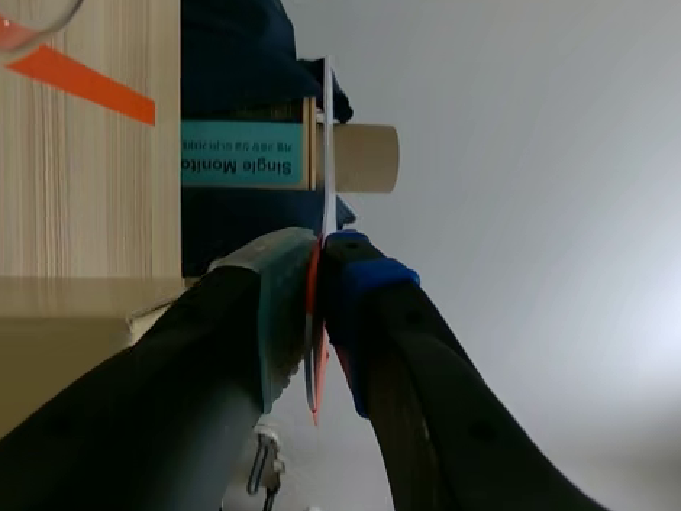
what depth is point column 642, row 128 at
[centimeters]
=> Around 104.9 centimeters
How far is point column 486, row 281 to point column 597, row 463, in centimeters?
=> Around 148.2 centimeters
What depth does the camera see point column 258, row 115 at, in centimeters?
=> Around 57.5 centimeters
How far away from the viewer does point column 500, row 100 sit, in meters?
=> Around 1.030 meters
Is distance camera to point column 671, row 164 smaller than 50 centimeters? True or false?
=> False
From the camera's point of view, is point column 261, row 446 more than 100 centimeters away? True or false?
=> True
